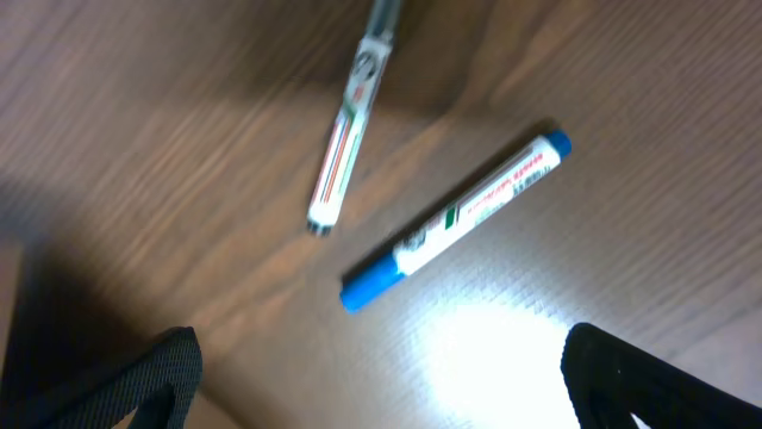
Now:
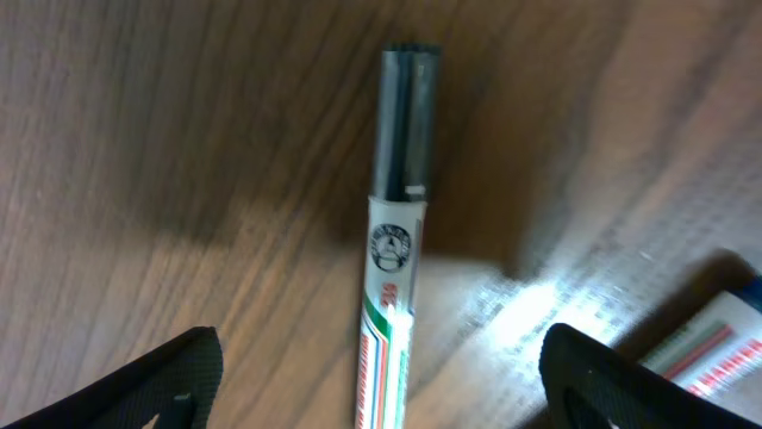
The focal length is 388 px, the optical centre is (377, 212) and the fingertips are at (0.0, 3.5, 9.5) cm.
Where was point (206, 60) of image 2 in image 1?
out of view
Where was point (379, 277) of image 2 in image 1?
[355, 83]
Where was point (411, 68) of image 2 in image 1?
out of view
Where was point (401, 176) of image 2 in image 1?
[382, 26]
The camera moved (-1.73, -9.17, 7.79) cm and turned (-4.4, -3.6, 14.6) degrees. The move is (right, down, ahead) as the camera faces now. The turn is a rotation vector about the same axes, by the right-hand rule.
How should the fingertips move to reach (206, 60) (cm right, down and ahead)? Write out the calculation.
In image 1: out of view, so can't triangulate
Estimated depth ≈ 11.2 cm
Right of the camera = (x − centre x) × depth / focal length = (206 − 377) × 11.2 / 388 = -4.9 cm
Down from the camera = (y − centre y) × depth / focal length = (60 − 212) × 11.2 / 388 = -4.4 cm
From the fingertips = (right, down, depth) − fingertips = (-4.9, -4.4, 11.2) − (0.0, 3.5, 9.5) = (-4.9, -7.9, 1.7) cm
Between the fingers? no
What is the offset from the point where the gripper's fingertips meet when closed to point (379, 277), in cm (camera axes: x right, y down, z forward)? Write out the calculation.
In image 1: (355, 83)
Lens distortion: small
With the camera's turn undone = (355, 83) rotated by (4.4, 3.6, -14.6) degrees = (342, 57)
Disparity in y = 57 − 277 = -220 px
Pixels from centre = 57 − 212 = -155 px
Depth = (focal length × move down − pixels from centre × move ahead) / disparity = (388 × (-9.17) − (-155) × 7.79) / (-220) = (-3557.96 − (-1207.45)) / (-220) = -2350.51 / (-220) = 10.7 cm
Right of the camera = (x − centre x) × depth / focal length = (379 − 377) × 10.7 / 388 = 0.1 cm
Down from the camera = (y − centre y) × depth / focal length = (277 − 212) × 10.7 / 388 = 1.8 cm
From the fingertips = (right, down, depth) − fingertips = (0.1, 1.8, 10.7) − (0.0, 3.5, 9.5) = (0.1, -1.7, 1.2) cm
Between the fingers? no
